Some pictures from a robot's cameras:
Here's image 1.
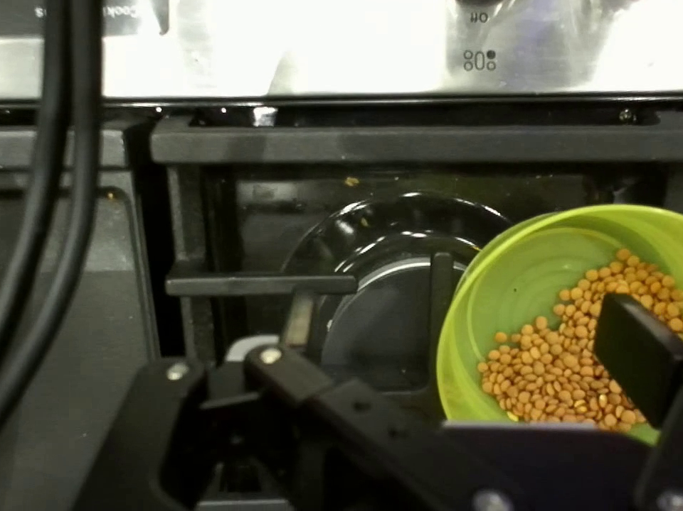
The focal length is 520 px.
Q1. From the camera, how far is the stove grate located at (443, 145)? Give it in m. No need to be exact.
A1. Roughly 0.21 meters

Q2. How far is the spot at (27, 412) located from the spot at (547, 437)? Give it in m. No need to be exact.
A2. Roughly 0.26 meters

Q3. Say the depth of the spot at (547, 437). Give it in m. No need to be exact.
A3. Roughly 0.09 meters

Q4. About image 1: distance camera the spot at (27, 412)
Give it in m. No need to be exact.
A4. Roughly 0.26 meters

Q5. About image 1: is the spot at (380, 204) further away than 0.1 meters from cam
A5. Yes

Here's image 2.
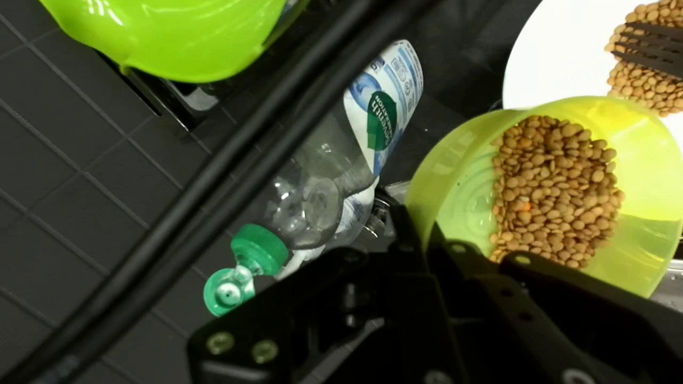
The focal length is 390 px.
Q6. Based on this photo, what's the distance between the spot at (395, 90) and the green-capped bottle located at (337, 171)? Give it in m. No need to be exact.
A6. Roughly 0.09 meters

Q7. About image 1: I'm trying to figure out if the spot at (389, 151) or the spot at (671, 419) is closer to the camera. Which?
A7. The spot at (671, 419)

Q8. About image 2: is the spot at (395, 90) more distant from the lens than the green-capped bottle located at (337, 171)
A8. Yes

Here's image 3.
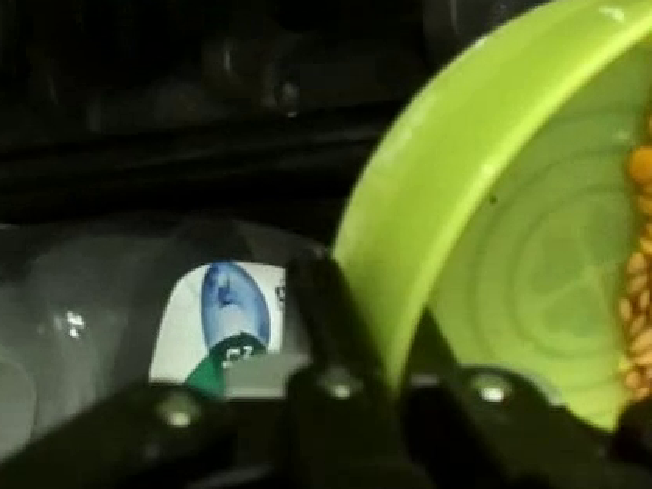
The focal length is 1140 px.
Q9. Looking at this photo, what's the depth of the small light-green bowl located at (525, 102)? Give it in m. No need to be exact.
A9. Roughly 0.15 meters

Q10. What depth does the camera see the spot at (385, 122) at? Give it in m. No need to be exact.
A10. Roughly 0.29 meters

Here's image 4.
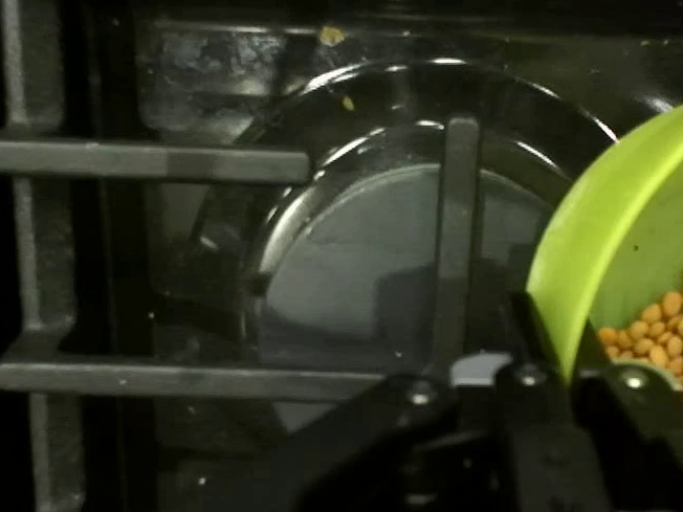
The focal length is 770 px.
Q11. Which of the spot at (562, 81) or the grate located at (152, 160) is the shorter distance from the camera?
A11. The grate located at (152, 160)

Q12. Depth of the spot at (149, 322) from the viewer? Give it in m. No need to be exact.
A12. Roughly 0.29 meters

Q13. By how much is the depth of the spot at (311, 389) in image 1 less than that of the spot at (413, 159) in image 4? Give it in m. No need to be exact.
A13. 0.13 meters

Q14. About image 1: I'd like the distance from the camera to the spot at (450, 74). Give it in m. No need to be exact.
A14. Roughly 0.22 meters

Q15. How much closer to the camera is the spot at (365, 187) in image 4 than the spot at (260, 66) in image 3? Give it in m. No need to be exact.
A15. 0.07 meters

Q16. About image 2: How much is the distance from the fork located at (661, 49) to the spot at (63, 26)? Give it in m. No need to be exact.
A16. Roughly 0.34 meters

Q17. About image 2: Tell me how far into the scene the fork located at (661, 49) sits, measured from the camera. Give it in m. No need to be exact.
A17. Roughly 0.24 meters

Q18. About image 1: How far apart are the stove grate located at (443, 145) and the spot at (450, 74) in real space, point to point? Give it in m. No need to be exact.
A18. Roughly 0.04 meters

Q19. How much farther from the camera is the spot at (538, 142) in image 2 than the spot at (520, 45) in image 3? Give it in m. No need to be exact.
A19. 0.03 meters

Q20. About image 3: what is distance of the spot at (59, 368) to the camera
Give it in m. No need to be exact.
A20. Roughly 0.25 meters

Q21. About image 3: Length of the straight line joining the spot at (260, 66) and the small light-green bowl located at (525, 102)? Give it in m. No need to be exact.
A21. Roughly 0.16 meters

